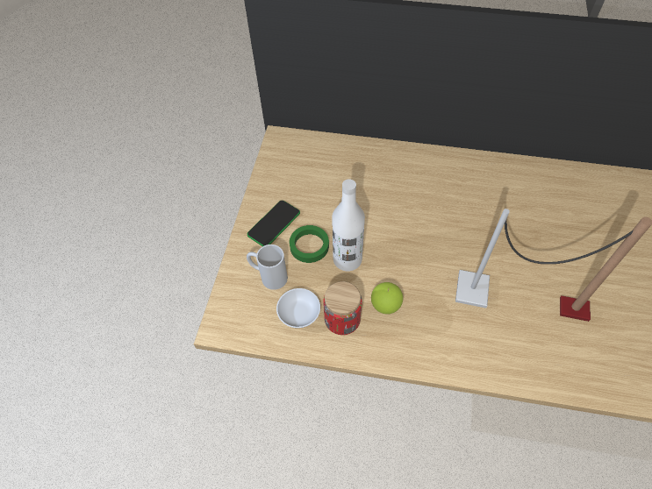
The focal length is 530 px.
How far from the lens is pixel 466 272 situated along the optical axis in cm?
133.1

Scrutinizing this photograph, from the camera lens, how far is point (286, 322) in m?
1.268

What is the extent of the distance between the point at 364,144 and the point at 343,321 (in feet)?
2.091

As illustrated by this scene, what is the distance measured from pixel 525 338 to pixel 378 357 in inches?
13.88

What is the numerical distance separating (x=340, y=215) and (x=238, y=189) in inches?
52.19

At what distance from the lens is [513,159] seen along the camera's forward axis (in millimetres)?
1556

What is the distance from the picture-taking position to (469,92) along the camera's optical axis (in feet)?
4.641

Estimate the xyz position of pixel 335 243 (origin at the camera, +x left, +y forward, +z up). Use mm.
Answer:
(-23, 1278, 3)

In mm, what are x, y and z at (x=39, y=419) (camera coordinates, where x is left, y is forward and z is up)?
(1010, 1874, -616)

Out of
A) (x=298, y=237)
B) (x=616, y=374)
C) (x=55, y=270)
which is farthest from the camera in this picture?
(x=55, y=270)

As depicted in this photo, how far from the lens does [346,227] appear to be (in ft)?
3.940

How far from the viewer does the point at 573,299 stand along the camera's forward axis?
128.3cm

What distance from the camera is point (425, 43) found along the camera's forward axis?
1.316 metres

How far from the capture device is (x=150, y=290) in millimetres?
2149

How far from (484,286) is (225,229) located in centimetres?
131.1

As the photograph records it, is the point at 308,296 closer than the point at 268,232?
Yes

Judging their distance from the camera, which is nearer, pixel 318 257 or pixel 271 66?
pixel 318 257
